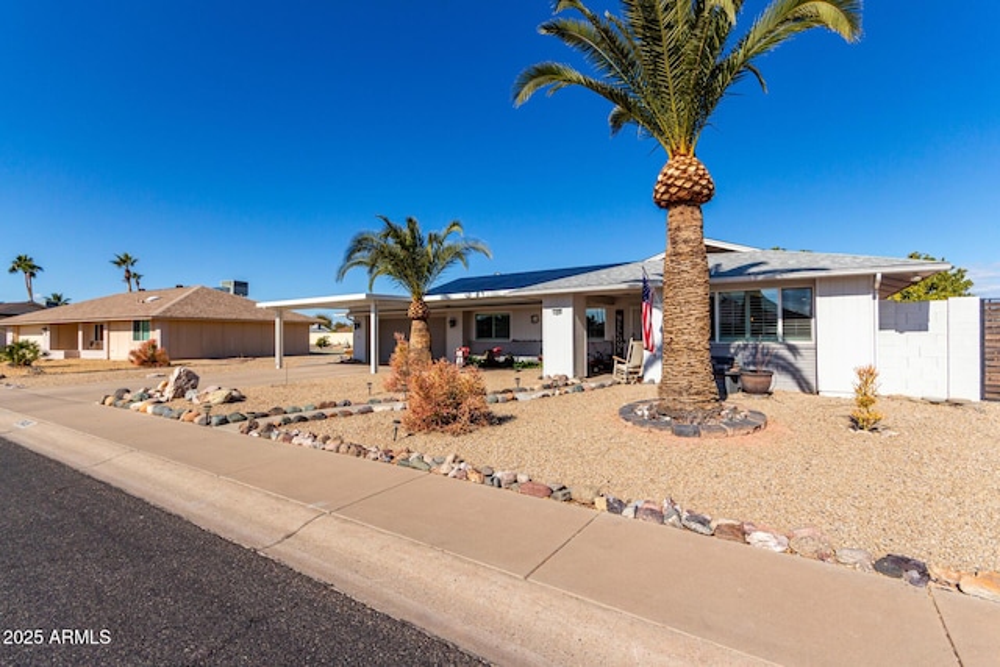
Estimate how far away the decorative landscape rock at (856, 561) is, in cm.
351.8
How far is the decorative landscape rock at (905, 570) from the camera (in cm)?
334.9
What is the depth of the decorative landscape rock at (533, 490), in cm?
507.8
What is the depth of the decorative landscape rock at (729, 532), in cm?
394.5
